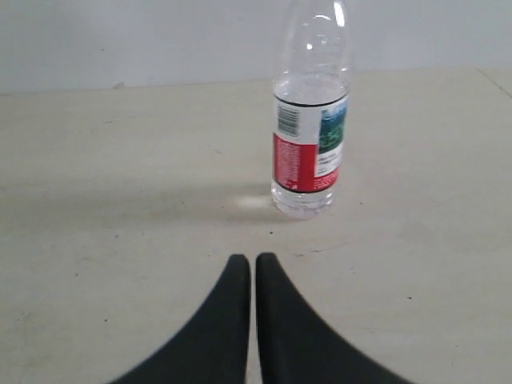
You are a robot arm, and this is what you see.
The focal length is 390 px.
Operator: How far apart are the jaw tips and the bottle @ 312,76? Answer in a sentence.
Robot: Right now, the bottle @ 312,76 is 0.22 meters from the gripper tips.
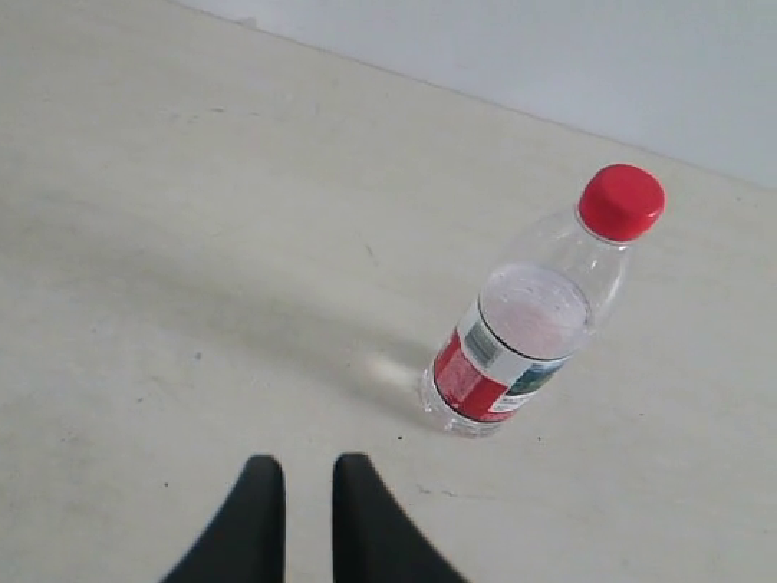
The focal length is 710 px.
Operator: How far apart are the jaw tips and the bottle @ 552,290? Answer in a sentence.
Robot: Right now, the bottle @ 552,290 is 0.27 meters from the gripper tips.
